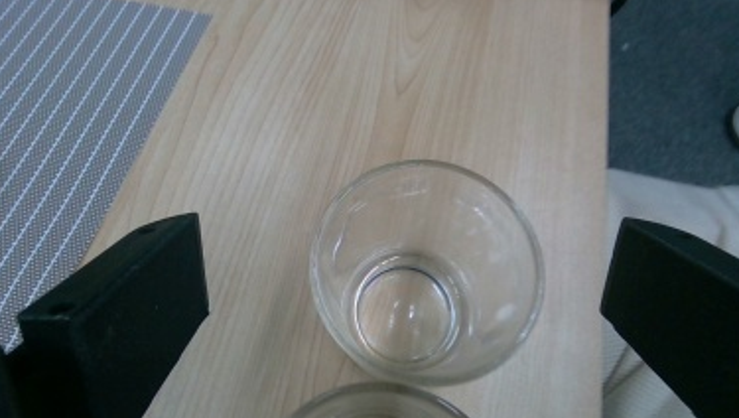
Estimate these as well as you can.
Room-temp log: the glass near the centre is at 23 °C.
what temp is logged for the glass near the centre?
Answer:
23 °C
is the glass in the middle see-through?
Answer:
Yes, it's clear.
Okay, how far behind the spot at (217, 265) does the spot at (738, 36) sit?
Answer:
approximately 0.854 metres
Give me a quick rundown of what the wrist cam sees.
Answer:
A clear, empty glass stands on a light wood-grain table, with the rim of a second glass partly visible at the bottom edge. A grey striped mat lies at the upper left, and black gripper fingers show on both sides. Past the table's right edge there's dark flooring and some pale fabric.
What is the distance between the camera and the counter at (460, 71)?
Answer:
approximately 0.276 metres
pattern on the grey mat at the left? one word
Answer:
Striped
Can you tell me whether the spot at (542, 178) or the spot at (669, 58) is closer to the camera?
Answer:
the spot at (542, 178)
